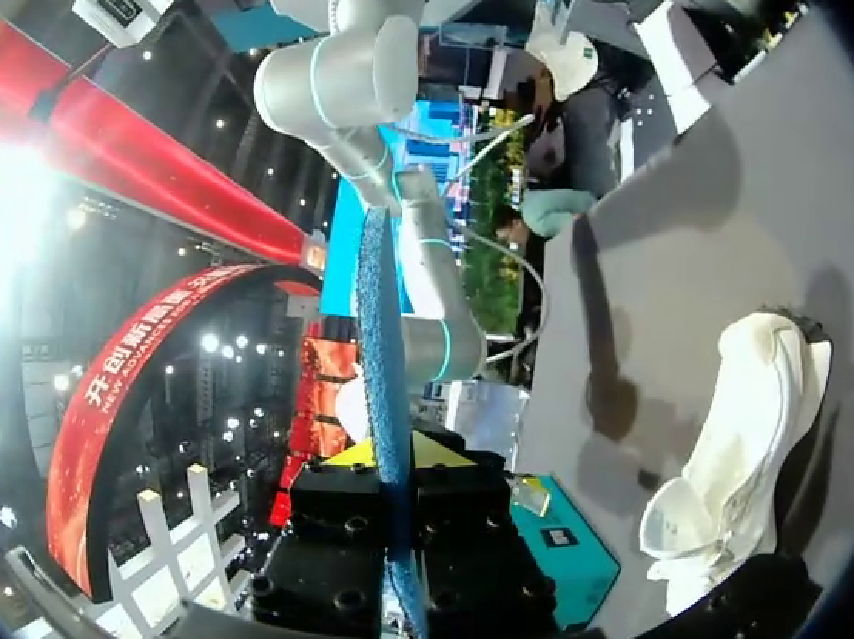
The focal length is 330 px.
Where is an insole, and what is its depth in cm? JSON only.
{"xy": [378, 347], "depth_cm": 8.1}
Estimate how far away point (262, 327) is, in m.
6.322
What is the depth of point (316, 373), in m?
6.843
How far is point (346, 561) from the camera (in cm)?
6.0
